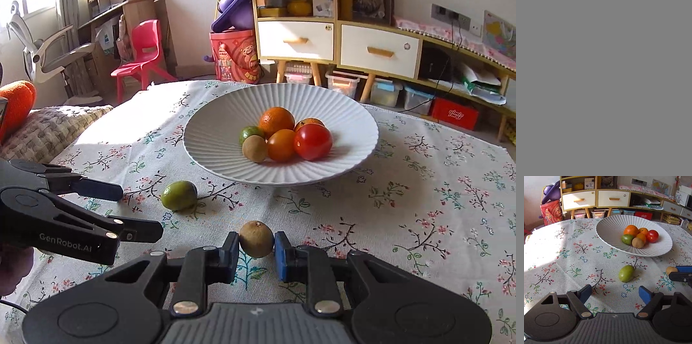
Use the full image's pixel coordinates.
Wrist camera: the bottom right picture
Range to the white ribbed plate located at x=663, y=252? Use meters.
It's about 0.190 metres away.

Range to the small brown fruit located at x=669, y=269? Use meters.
It's about 0.169 metres away.

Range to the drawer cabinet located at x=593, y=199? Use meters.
It's about 0.857 metres away.

